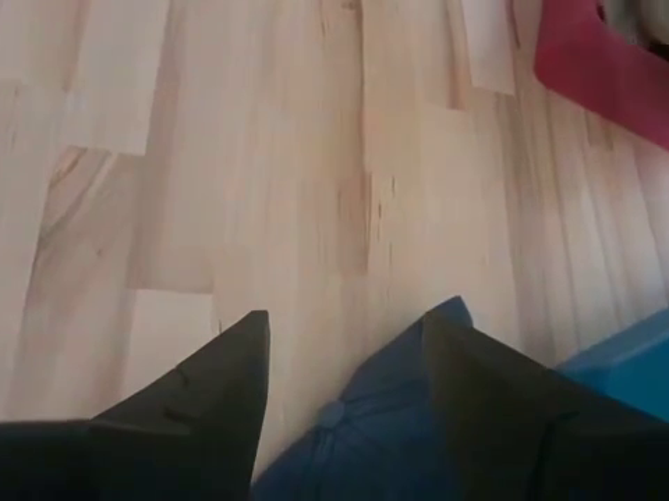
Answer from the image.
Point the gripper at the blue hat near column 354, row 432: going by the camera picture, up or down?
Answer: down
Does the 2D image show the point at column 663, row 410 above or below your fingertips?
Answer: Below
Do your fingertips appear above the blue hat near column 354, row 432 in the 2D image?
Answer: Yes
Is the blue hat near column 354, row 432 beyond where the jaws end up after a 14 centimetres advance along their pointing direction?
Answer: No
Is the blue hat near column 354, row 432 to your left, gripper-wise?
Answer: No
